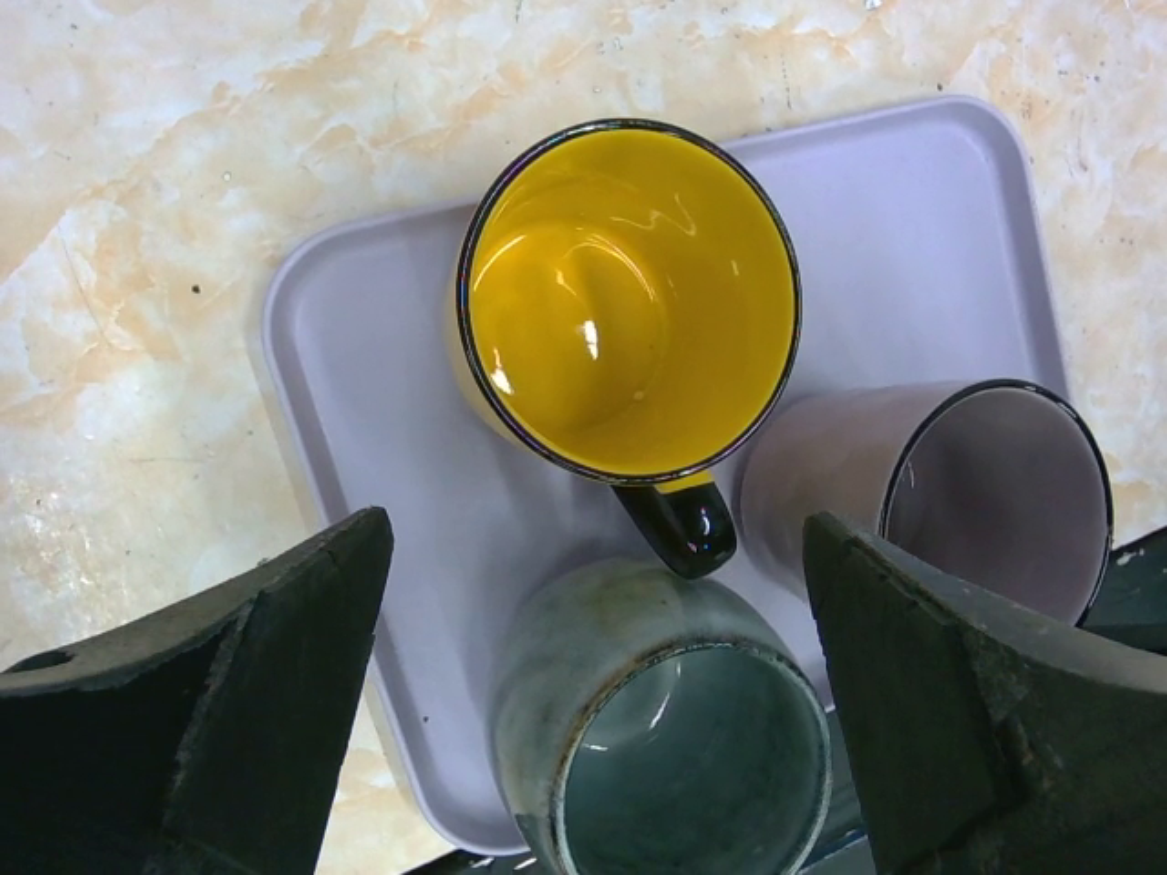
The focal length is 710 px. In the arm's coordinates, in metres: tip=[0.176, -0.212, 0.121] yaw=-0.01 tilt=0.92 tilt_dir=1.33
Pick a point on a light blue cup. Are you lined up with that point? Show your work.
Light blue cup: pixel (659, 730)
Spot straight below the gripper: (515, 496)
Error right in the picture ≈ 0.050 m
Error up in the picture ≈ -0.084 m
Picture right, in the arm's axes = (cos(yaw), sin(yaw)) = (cos(-0.01), sin(-0.01)) = (1.000, -0.010)
Picture up, in the arm's axes = (-sin(yaw), cos(yaw)) = (0.010, 1.000)
Move = error right · picture right + error up · picture up = 0.050 · (1.000, -0.010) + (-0.084) · (0.010, 1.000) = (0.049, -0.085) m
New position = tip + move = (0.176, -0.212) + (0.049, -0.085) = (0.225, -0.297) m
Distance to move = √(0.049² + (-0.085)²) = 0.098 m
Lined up (within 0.02 m)? 0.098 ≥ 0.02, so no
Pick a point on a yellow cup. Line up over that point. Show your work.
Yellow cup: pixel (629, 299)
Spot straight below the gripper: (515, 496)
Error right in the picture ≈ 0.038 m
Error up in the picture ≈ 0.069 m
Picture right, in the arm's axes = (cos(yaw), sin(yaw)) = (cos(-0.01), sin(-0.01)) = (1.000, -0.010)
Picture up, in the arm's axes = (-sin(yaw), cos(yaw)) = (0.010, 1.000)
Move = error right · picture right + error up · picture up = 0.038 · (1.000, -0.010) + 0.069 · (0.010, 1.000) = (0.039, 0.069) m
New position = tip + move = (0.176, -0.212) + (0.039, 0.069) = (0.215, -0.143) m
Distance to move = √(0.039² + 0.069²) = 0.079 m
Lined up before the move (within 0.02 m)? 0.079 ≥ 0.02, so no
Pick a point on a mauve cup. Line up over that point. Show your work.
Mauve cup: pixel (981, 478)
Spot straight below the gripper: (515, 496)
Error right in the picture ≈ 0.156 m
Error up in the picture ≈ 0.007 m
Picture right, in the arm's axes = (cos(yaw), sin(yaw)) = (cos(-0.01), sin(-0.01)) = (1.000, -0.010)
Picture up, in the arm's axes = (-sin(yaw), cos(yaw)) = (0.010, 1.000)
Move = error right · picture right + error up · picture up = 0.156 · (1.000, -0.010) + 0.007 · (0.010, 1.000) = (0.156, 0.005) m
New position = tip + move = (0.176, -0.212) + (0.156, 0.005) = (0.332, -0.207) m
Distance to move = √(0.156² + 0.005²) = 0.156 m
Lined up before the move (within 0.02 m)? 0.156 ≥ 0.02, so no
